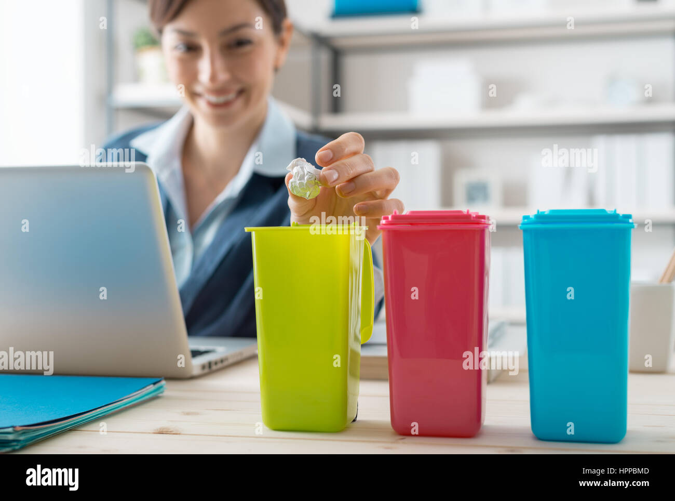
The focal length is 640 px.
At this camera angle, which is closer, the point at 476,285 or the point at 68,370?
the point at 476,285

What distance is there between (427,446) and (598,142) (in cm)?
222

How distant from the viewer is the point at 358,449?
537mm

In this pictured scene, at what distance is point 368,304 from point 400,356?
8 centimetres

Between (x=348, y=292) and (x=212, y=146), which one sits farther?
(x=212, y=146)

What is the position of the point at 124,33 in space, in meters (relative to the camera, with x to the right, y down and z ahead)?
(-0.81, -0.83, 2.43)

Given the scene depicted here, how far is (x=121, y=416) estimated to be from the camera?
2.14 feet

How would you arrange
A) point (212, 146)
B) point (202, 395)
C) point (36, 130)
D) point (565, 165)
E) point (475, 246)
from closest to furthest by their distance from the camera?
point (475, 246) → point (202, 395) → point (212, 146) → point (36, 130) → point (565, 165)

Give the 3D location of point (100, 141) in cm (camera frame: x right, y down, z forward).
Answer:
(-86, -40, 233)

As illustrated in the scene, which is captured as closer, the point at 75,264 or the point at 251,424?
the point at 251,424

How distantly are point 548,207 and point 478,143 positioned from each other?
49 cm

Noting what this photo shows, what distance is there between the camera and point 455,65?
2.57 m

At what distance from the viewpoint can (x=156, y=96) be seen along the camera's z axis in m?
2.26

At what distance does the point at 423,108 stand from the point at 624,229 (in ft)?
7.20

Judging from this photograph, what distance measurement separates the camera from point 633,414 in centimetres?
65

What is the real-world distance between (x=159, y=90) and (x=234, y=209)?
948 mm

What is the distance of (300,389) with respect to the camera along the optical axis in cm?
59

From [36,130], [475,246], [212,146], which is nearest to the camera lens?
[475,246]

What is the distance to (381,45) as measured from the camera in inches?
114

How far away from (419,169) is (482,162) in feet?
1.13

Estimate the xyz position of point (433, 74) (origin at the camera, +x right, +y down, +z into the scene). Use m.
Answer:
(0.39, -0.72, 2.61)

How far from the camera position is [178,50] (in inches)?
60.6

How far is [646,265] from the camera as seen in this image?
2666 mm
